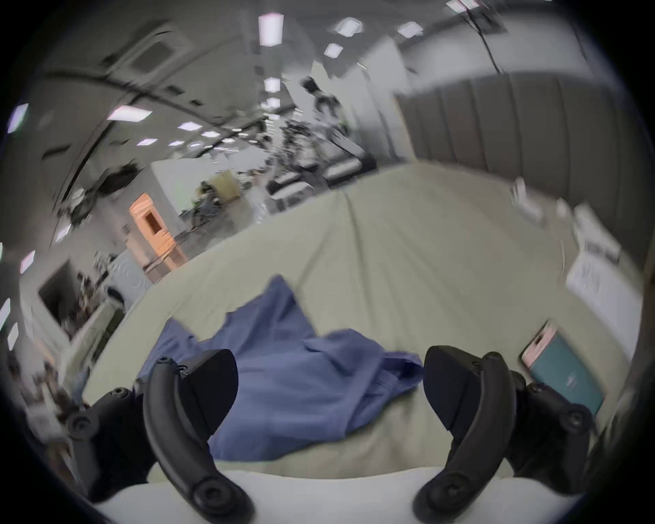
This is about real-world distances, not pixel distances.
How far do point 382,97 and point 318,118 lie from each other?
3.875ft

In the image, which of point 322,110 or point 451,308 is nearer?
point 451,308

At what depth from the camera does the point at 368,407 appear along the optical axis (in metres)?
0.170

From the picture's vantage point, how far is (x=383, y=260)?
0.391 meters

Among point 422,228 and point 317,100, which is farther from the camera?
point 317,100

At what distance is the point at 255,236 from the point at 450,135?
94.5cm

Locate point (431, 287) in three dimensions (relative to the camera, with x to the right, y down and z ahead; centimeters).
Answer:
(17.1, 4.1, 28.8)

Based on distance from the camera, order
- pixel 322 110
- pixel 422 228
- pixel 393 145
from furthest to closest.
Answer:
pixel 393 145, pixel 322 110, pixel 422 228

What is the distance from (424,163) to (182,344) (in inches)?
46.43

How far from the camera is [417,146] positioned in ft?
2.587

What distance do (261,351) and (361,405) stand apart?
18.6 centimetres

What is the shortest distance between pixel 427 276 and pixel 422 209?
29.1 centimetres

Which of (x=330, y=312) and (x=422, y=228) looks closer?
(x=330, y=312)

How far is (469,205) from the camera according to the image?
44.3cm

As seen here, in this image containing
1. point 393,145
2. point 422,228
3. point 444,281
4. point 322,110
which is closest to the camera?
point 444,281

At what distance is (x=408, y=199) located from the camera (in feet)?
2.009

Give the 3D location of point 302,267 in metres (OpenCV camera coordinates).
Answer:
(-0.062, 0.012, 0.479)

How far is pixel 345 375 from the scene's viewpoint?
21.1cm

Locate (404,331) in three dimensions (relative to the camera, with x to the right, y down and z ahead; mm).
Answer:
(107, 95, 246)

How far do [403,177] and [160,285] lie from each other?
57.87 inches

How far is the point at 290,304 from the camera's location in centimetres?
35.4

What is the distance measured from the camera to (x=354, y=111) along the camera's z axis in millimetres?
3099

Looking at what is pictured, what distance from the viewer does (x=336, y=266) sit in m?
0.432
